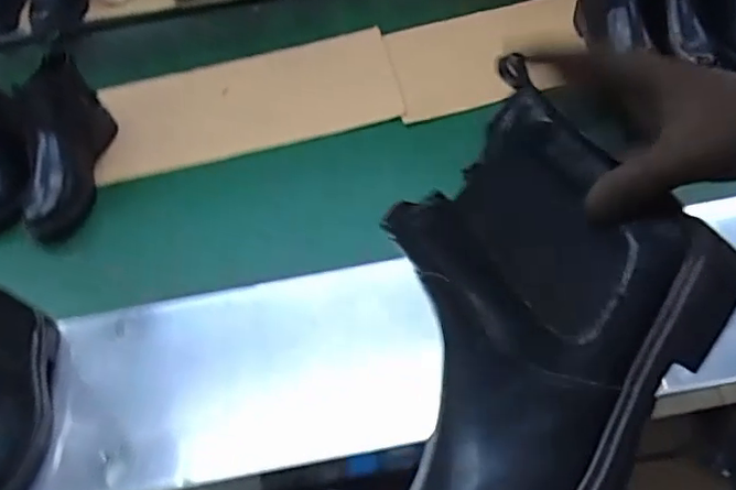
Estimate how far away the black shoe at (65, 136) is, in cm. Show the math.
Opposite edges: (52, 51), (64, 240)
True size across the line of sight ≈ 28.2 cm
Apparent size = √((64 − 52)² + (240 − 51)²) = 189 px
Focal length ≈ 650 px
Depth = focal length × true size / apparent size = 650 × 28.2 / 189 = 97.0 cm
